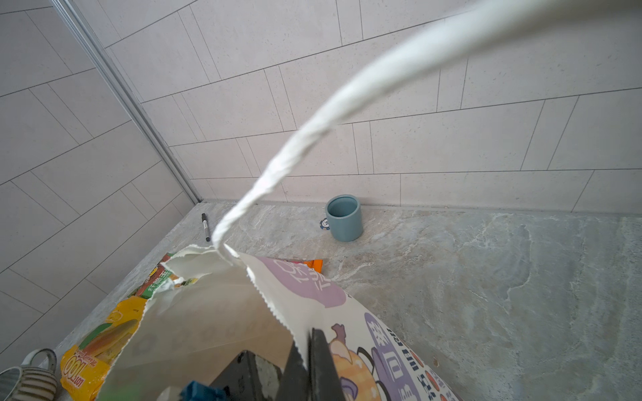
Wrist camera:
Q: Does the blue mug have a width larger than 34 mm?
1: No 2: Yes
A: 2
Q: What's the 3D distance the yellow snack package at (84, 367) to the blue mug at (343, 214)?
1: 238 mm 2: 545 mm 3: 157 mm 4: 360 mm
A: 2
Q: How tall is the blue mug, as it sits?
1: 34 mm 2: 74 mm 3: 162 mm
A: 2
